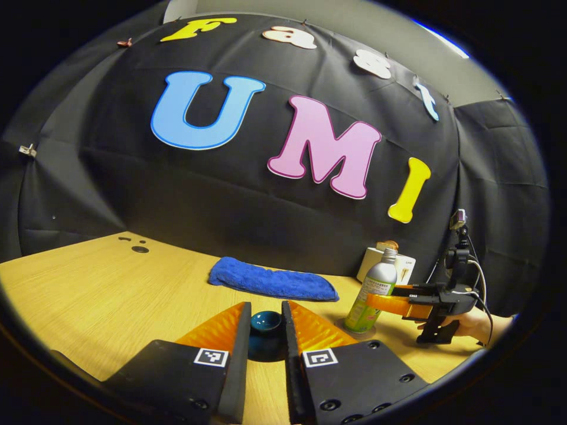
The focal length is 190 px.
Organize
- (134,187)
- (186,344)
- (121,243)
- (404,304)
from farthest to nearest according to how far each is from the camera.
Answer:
1. (134,187)
2. (121,243)
3. (404,304)
4. (186,344)

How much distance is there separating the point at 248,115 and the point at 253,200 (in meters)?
0.320

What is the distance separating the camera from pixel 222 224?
1.923 ft

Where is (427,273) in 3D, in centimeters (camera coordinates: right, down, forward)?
(83.0, 37.9, 79.9)

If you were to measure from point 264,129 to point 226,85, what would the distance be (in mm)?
242

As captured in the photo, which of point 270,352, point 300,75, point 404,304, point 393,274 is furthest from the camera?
point 300,75

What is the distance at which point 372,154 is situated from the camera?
0.656m

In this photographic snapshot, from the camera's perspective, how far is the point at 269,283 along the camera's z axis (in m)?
0.435

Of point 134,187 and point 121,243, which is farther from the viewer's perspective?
point 134,187

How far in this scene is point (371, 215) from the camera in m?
0.690

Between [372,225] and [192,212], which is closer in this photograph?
[192,212]

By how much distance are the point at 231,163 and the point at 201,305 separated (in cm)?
45.1

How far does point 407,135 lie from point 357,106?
0.301 meters

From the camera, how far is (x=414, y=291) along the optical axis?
0.859 feet

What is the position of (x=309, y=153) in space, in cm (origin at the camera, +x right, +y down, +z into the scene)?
(8.6, -22.0, 60.1)

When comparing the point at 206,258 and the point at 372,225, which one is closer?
the point at 206,258

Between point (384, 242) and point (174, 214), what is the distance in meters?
0.797

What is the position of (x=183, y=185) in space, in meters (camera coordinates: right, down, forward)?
(-0.309, -0.097, 0.534)

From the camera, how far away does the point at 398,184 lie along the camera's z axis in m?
0.699

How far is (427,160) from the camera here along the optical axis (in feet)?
2.386

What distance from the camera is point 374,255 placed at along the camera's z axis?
0.680m

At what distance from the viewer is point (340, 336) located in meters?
0.076

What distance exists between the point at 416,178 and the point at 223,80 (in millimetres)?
917
